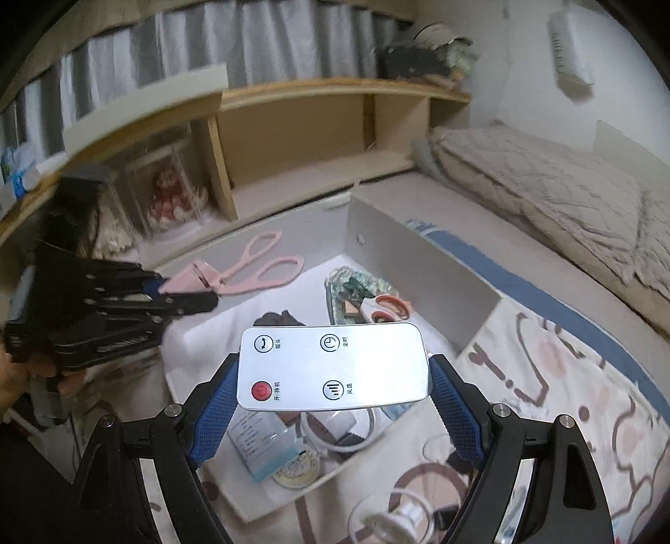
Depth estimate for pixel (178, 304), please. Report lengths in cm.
16.2
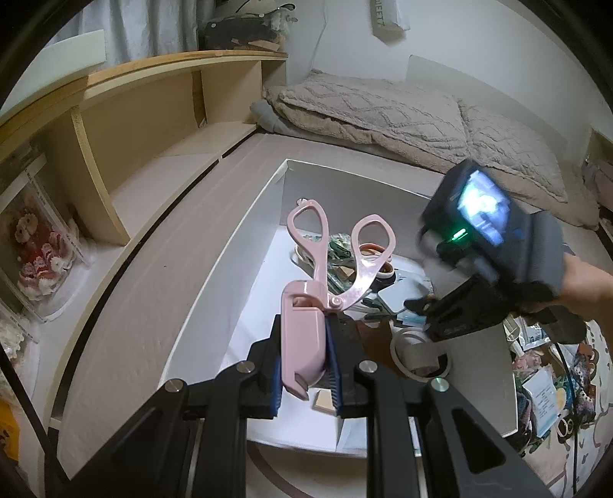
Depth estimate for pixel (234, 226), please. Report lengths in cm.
38.5
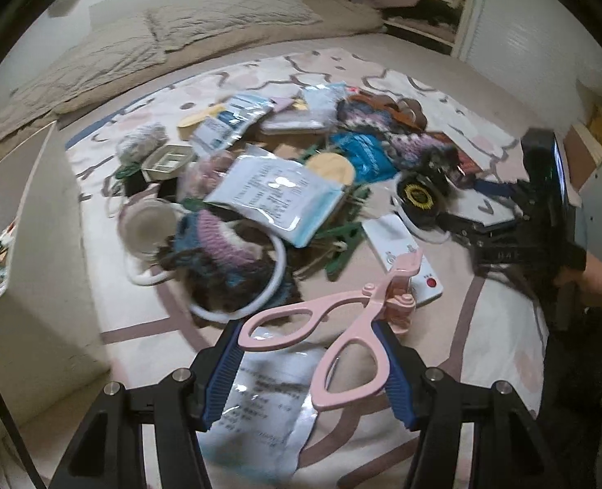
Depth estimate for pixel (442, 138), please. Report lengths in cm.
28.1
